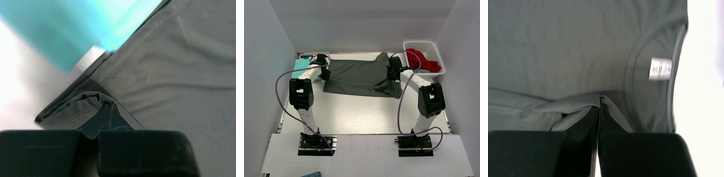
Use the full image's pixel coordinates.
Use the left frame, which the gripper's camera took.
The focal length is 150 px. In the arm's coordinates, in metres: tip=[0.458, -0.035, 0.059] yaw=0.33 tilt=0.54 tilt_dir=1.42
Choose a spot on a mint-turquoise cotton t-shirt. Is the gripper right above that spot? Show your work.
Mint-turquoise cotton t-shirt: pixel (66, 25)
Where the gripper would land: (102, 89)
Offset right in the image ~ -0.032 m
Offset up in the image ~ 0.076 m
Image right, in the arm's axes = (cos(yaw), sin(yaw)) = (cos(0.33), sin(0.33)) = (0.946, 0.324)
Image up, in the arm's axes = (-sin(yaw), cos(yaw)) = (-0.324, 0.946)
Move = offset right * image right + offset up * image up = -0.032 * (0.946, 0.324) + 0.076 * (-0.324, 0.946) = (-0.055, 0.062) m
Goal = tip + move = (0.458, -0.035) + (-0.055, 0.062) = (0.403, 0.027) m
Length of the move = sqrt((-0.055)**2 + 0.062**2) = 0.083 m
Lined up (within 0.02 m)? 0.083 >= 0.02, so no
